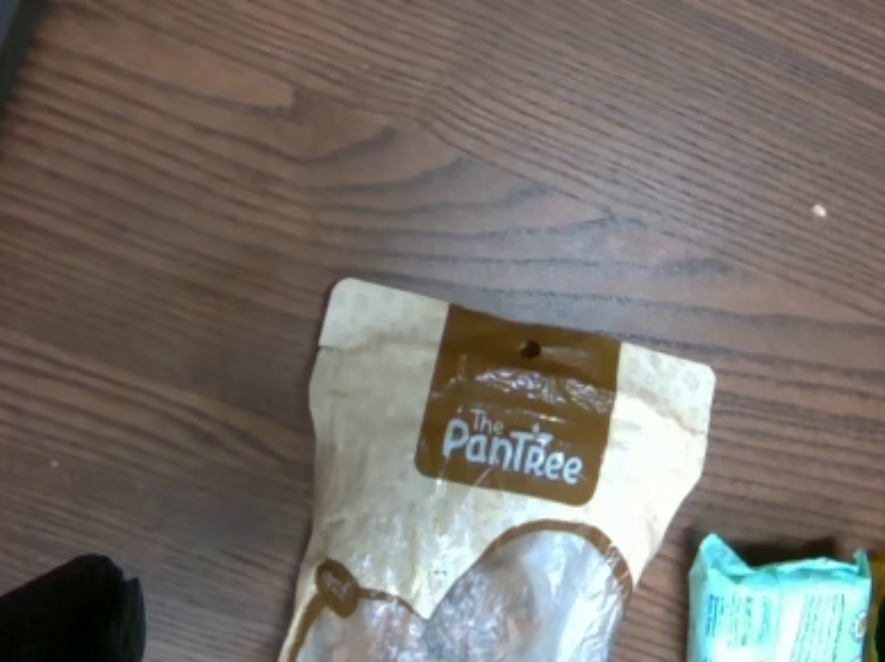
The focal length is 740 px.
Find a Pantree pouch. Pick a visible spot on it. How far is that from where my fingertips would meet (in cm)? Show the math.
Where the fingertips would meet: at (480, 602), depth ≈ 9.5 cm
Pantree pouch: at (513, 433), depth ≈ 27.0 cm
Forward = object depth − fingertip depth = 27.0 − 9.5 = 17.5 cm
Right of the fingertips ≈ 1.0 cm
Down from the fingertips ≈ 0.0 cm
Straight-line distance = √(forward² + right² + down²) = √(17.5² + 1.0² + 0.0²) = 17.5 cm
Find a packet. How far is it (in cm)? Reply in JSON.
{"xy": [781, 615], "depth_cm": 28.9}
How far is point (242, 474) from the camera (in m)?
0.288
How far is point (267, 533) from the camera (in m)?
0.291
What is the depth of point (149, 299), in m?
0.279
